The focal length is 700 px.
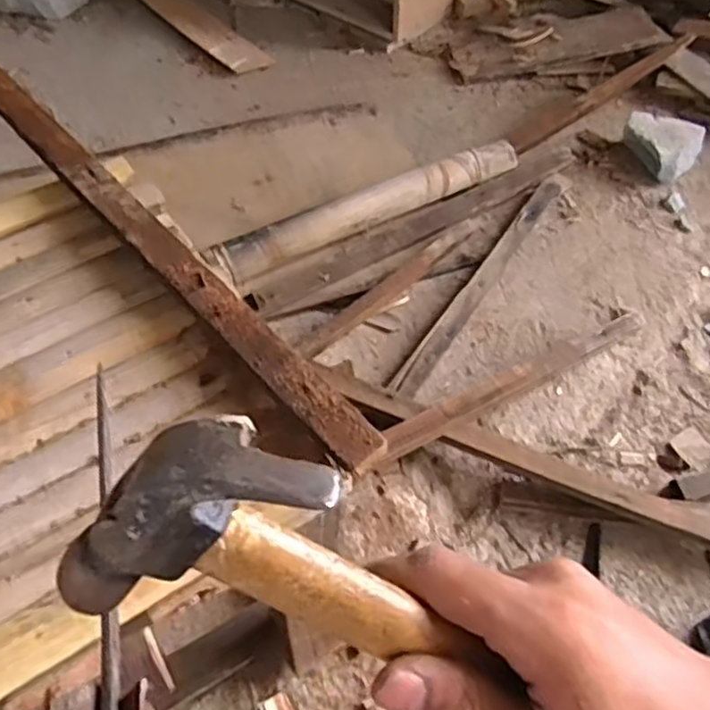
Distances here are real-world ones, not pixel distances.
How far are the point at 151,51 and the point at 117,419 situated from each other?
1201mm

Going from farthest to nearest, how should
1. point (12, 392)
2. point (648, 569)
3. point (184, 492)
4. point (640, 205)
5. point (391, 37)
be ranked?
point (391, 37), point (640, 205), point (648, 569), point (12, 392), point (184, 492)

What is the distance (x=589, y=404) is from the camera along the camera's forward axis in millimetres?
974

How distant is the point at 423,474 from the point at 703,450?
15.31 inches

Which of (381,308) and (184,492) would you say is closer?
(184,492)

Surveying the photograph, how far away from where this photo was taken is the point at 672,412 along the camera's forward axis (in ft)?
3.21

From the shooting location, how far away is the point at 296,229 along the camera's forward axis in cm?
105.0

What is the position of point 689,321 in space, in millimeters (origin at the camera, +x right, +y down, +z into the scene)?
(514, -51, 1052)

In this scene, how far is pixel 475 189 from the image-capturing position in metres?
1.15

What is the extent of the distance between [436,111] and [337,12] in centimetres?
38.4

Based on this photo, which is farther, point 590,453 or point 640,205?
point 640,205

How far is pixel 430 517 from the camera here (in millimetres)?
877

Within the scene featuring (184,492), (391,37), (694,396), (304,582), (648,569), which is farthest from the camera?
(391,37)

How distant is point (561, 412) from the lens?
0.96 metres

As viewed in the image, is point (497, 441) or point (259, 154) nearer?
point (497, 441)

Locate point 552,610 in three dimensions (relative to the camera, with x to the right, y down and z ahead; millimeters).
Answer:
(62, 79, 220)

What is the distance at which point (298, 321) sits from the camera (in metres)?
1.03

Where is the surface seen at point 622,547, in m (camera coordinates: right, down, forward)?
(0.334, 0.239, 0.873)

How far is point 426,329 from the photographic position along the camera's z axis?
1016 millimetres

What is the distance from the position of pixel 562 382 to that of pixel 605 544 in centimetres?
22.3

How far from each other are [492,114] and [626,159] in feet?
0.87

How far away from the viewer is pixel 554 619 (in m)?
0.22

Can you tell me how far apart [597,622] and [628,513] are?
694 mm
